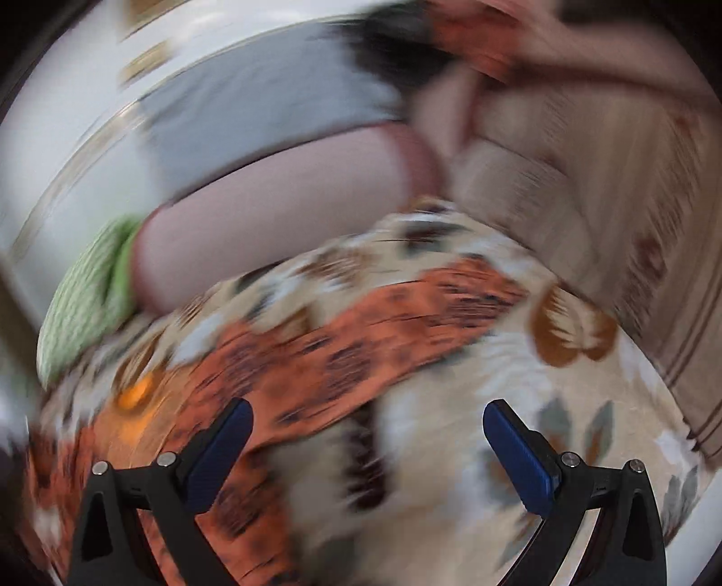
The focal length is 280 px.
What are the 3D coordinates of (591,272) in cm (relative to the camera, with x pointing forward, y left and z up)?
(26.6, -29.0, 5.9)

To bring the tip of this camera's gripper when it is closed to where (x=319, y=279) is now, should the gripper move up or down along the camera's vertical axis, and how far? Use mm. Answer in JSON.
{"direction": "up", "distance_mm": 94}

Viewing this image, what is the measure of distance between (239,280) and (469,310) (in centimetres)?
39.9

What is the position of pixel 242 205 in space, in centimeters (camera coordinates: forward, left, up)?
(51.4, 26.1, 23.9)

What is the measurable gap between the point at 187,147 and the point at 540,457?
807mm

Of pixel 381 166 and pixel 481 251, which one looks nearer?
pixel 481 251

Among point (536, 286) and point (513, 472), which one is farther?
point (536, 286)

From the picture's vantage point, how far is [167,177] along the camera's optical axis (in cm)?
51.5

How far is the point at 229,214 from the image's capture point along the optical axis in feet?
1.683

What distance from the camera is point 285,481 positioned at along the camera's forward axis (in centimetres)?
20.4

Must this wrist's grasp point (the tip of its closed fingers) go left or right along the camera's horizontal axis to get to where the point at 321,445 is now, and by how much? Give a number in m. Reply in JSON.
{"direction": "left", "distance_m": 0.041}

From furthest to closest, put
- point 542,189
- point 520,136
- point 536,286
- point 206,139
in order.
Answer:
point 206,139
point 520,136
point 542,189
point 536,286

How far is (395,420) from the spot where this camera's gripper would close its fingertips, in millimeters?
114

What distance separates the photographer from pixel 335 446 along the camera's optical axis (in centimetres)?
22.2

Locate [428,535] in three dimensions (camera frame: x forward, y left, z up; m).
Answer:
(0.152, -0.045, -0.157)

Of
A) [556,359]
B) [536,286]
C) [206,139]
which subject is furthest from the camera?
[206,139]

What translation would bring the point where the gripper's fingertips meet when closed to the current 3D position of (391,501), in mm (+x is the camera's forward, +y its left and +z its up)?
(49, -19, -103)

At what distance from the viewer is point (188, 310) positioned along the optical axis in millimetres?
457

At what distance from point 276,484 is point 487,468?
0.579 feet

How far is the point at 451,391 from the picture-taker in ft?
0.769

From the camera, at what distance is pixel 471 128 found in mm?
505

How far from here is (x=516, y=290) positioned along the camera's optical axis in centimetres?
29.8

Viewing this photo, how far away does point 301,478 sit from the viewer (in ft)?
0.674

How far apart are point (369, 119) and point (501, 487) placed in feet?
2.456

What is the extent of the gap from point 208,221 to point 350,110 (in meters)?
0.429

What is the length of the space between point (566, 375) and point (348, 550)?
9.52 inches
